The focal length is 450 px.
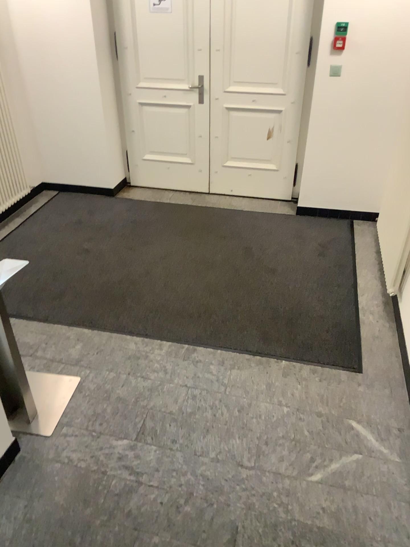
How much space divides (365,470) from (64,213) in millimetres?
3445

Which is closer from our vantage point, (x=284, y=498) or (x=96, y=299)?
(x=284, y=498)

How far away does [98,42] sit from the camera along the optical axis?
4.03m

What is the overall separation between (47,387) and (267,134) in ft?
9.82

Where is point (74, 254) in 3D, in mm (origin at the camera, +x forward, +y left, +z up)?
(3781, 1078, 111)

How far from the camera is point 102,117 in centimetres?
435

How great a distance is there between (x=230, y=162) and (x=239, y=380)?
2.56 m

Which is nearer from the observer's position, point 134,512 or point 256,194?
point 134,512

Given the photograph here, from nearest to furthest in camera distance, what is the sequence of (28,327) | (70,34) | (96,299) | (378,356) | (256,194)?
(378,356), (28,327), (96,299), (70,34), (256,194)

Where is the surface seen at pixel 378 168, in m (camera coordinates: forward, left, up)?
(3.94, -1.51, 0.86)

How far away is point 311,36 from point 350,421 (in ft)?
9.56

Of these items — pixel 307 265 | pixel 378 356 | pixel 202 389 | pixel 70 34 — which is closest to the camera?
pixel 202 389

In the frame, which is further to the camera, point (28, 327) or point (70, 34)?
point (70, 34)

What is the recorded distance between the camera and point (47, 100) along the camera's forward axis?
169 inches

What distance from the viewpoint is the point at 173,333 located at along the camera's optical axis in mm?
2969

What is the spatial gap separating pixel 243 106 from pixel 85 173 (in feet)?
5.68

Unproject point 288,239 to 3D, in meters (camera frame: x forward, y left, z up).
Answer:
(4.00, -0.74, 0.25)

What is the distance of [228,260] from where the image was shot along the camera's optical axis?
146 inches

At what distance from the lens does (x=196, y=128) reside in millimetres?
4441

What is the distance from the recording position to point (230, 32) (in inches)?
154

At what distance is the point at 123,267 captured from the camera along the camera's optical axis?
11.9 ft

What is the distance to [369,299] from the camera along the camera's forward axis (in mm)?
3266

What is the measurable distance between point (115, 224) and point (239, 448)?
8.50 feet
